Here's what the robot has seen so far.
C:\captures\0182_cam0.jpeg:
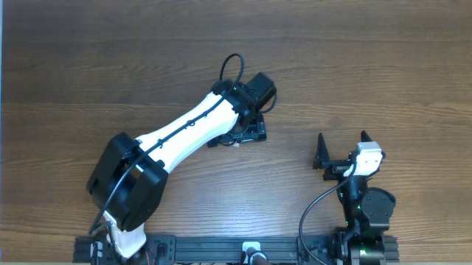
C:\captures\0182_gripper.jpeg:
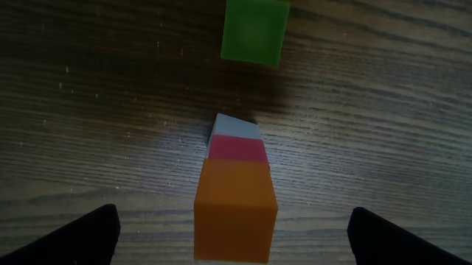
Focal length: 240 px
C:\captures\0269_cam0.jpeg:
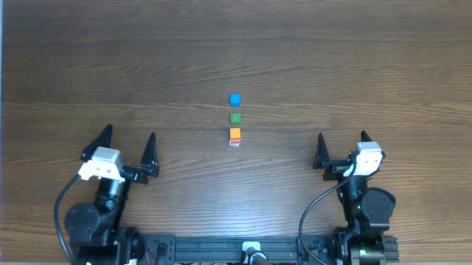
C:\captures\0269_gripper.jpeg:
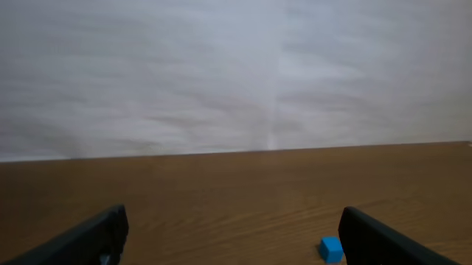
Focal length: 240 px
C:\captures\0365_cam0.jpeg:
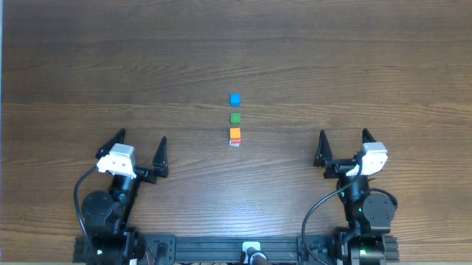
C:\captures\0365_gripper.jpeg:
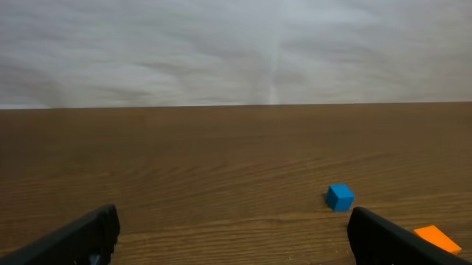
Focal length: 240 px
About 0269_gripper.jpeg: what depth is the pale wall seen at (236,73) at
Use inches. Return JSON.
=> {"value_in": 24}
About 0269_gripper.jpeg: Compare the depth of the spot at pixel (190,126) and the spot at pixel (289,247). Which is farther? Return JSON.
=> {"value": "spot at pixel (190,126)"}
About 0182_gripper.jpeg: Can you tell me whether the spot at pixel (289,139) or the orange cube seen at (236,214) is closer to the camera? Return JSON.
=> {"value": "orange cube seen at (236,214)"}
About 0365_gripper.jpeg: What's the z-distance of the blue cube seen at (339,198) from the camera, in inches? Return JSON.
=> {"value_in": 13}
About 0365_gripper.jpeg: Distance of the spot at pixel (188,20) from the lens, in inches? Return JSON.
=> {"value_in": 21}
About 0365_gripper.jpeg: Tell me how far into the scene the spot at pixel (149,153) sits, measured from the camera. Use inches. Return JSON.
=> {"value_in": 17}
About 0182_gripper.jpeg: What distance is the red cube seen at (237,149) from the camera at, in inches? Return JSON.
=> {"value_in": 4}
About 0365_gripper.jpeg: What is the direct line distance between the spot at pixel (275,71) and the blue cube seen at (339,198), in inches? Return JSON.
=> {"value_in": 16}
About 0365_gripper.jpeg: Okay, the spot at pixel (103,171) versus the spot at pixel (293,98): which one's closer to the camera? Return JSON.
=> {"value": "spot at pixel (103,171)"}
